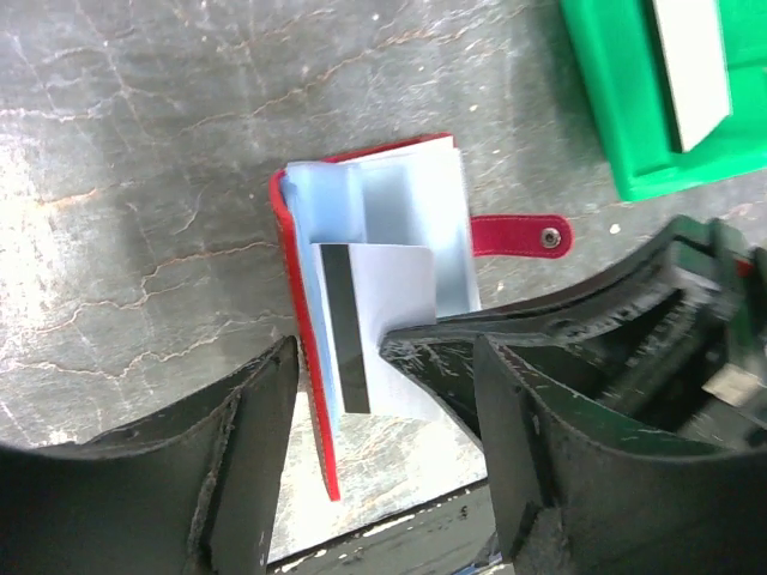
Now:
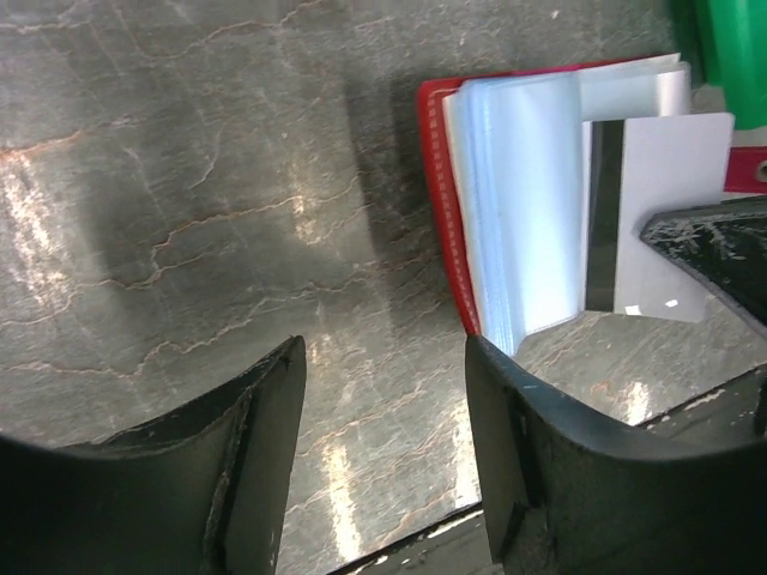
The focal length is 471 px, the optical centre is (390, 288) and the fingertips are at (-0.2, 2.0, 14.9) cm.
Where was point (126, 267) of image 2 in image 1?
[120, 292]
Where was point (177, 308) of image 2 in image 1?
[159, 325]
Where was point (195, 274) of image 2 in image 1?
[175, 300]
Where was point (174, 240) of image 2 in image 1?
[160, 272]
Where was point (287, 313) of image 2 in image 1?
[247, 333]
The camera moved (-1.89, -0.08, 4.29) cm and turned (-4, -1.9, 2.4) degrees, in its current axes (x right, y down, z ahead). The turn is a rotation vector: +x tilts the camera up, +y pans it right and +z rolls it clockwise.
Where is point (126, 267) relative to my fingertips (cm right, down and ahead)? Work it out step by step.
Same point in image 1: (120, 292)
Lens distortion: small, but the point shifts too little to triangulate reliably
Depth by eye ≈ 13.5 cm
Right of the camera = (x - centre x) · depth / focal length = (126 - 390) · 13.5 / 471 = -7.6 cm
Down from the camera = (y - centre y) · depth / focal length = (267 - 288) · 13.5 / 471 = -0.6 cm
Offset = (right, down, depth) - fingertips = (-7.6, -0.6, 13.5) - (-0.2, 2.0, 14.9) = (-7.4, -2.6, -1.4) cm
Is that point where the fingertips would close? no
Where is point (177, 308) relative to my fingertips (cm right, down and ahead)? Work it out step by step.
Same point in image 1: (159, 325)
Lens distortion: small
Without the rotation = (159, 325) rotated by (4, 1.9, -2.4) degrees = (180, 301)
Disparity in y = 301 - 308 = -7 px, too small to triangulate
Depth by eye ≈ 14.4 cm
Right of the camera = (x - centre x) · depth / focal length = (177 - 390) · 14.4 / 471 = -6.5 cm
Down from the camera = (y - centre y) · depth / focal length = (308 - 288) · 14.4 / 471 = 0.6 cm
Offset = (right, down, depth) - fingertips = (-6.5, 0.6, 14.4) - (-0.2, 2.0, 14.9) = (-6.3, -1.4, -0.5) cm
Is that point where the fingertips would close? no
